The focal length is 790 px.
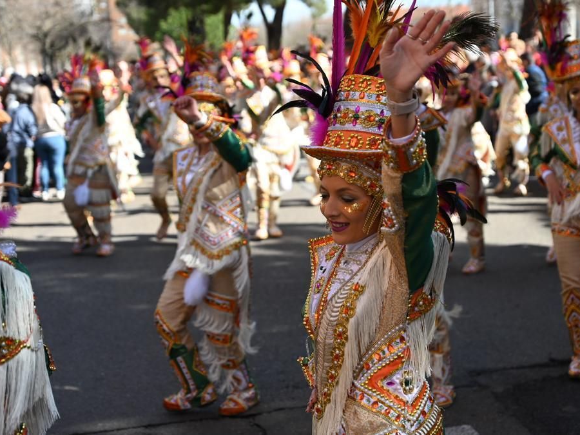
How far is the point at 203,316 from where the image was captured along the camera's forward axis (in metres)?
4.67

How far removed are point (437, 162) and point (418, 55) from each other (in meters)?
5.24

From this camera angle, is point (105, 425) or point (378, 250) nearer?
point (378, 250)

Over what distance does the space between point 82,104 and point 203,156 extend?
178 inches

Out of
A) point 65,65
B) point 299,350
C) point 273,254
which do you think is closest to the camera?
point 299,350

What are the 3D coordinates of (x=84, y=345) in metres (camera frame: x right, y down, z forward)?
(-1.56, 0.97, 6.07)

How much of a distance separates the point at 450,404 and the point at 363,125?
2.71m

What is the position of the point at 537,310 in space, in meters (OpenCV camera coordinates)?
(2.04, 0.77, 6.45)

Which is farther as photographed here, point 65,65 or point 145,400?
point 65,65

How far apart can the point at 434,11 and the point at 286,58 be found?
963cm

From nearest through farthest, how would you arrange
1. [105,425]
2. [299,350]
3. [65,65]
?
[105,425] → [299,350] → [65,65]

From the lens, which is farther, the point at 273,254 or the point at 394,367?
the point at 273,254

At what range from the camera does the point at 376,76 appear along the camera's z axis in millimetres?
2703

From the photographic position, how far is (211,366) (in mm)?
4804

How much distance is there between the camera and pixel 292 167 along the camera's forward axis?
10.3 metres

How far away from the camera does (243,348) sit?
477 centimetres

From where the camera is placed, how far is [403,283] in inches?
99.6

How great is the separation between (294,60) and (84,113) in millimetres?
3927

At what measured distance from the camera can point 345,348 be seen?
2.60 metres

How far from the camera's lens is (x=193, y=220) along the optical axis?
4690mm

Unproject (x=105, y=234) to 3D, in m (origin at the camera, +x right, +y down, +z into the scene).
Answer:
(-2.15, 0.20, 9.26)

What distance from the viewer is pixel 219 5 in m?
26.7

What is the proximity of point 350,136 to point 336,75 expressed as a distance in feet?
0.97
